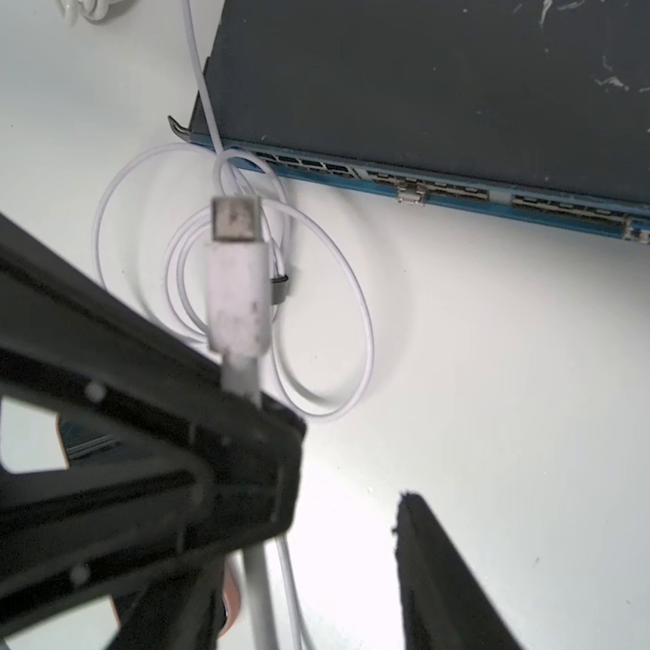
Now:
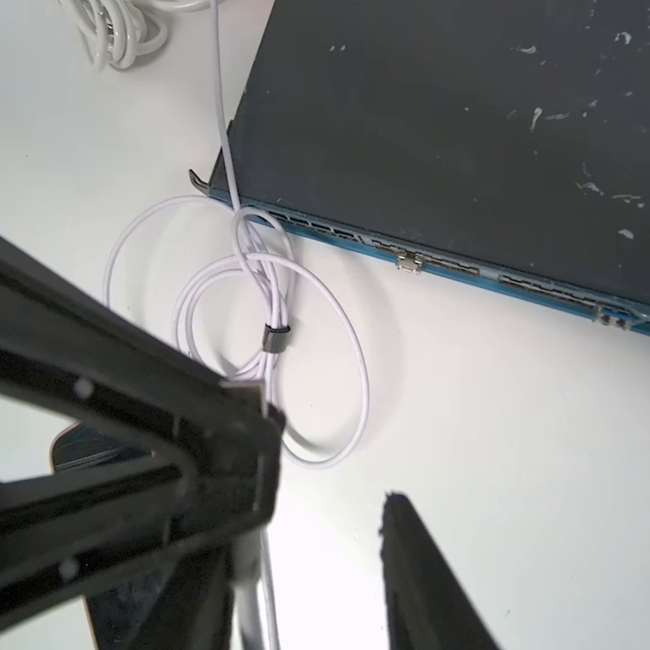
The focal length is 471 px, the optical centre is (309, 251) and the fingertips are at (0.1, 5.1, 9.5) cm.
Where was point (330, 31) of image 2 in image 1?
out of view
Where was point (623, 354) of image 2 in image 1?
out of view
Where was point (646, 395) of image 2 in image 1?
out of view
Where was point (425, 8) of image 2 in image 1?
out of view
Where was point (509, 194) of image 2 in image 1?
[518, 102]
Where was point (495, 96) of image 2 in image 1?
out of view
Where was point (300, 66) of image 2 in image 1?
out of view
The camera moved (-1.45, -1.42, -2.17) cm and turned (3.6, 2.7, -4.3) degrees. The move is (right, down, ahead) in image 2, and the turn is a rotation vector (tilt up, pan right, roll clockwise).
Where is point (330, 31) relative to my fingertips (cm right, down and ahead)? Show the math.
Same point in image 1: out of view, so can't triangulate
Depth by eye ≈ 28.0 cm
Right of the camera ≈ 1.2 cm
Down from the camera ≈ -12.1 cm
Offset = (right, down, depth) - fingertips = (1.2, -12.1, 28.0) - (0.1, 5.1, 9.5) = (1.1, -17.2, 18.5) cm
Between the fingers? no
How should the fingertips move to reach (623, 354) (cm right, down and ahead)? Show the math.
Same point in image 1: out of view, so can't triangulate
Depth by eye ≈ 23.8 cm
Right of the camera ≈ 15.9 cm
Down from the camera ≈ 4.9 cm
Offset = (right, down, depth) - fingertips = (15.9, 4.9, 23.8) - (0.1, 5.1, 9.5) = (15.8, -0.2, 14.3) cm
Between the fingers? no
